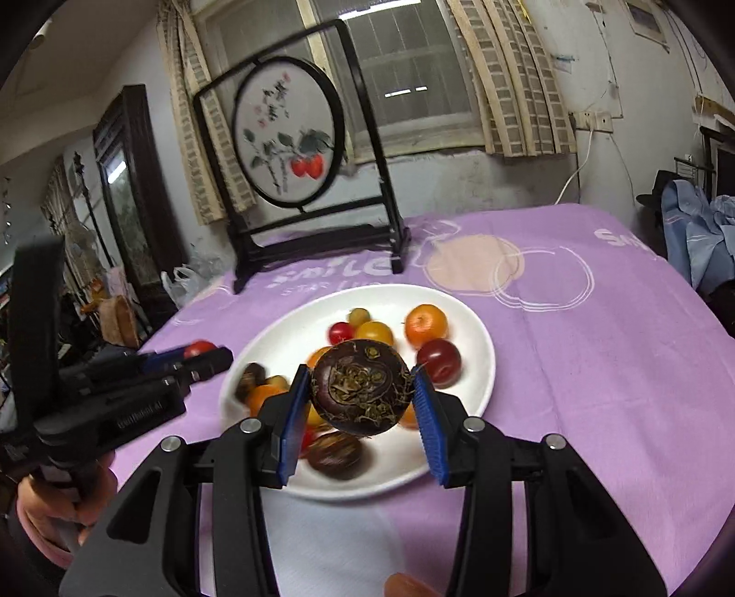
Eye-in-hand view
lens-to-point at (411, 212) distance (cm) = 109.2
more remote of the point at (389, 278) and the point at (365, 211) = point at (365, 211)
the point at (159, 169) depth from viewpoint (cm) = 119.1
the point at (414, 423) distance to camera (cm) = 19.4
estimated 3D distance, the point at (396, 73) to the point at (159, 169) (cm) = 136.5
